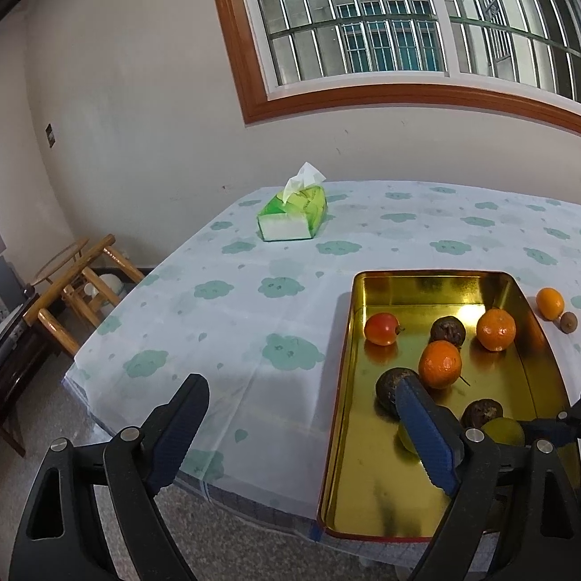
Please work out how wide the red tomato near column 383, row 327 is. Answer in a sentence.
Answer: Width-wise, the red tomato near column 383, row 327 comes in at 32 millimeters.
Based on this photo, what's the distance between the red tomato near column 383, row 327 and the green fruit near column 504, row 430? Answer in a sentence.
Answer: The estimated distance from the green fruit near column 504, row 430 to the red tomato near column 383, row 327 is 143 millimeters.
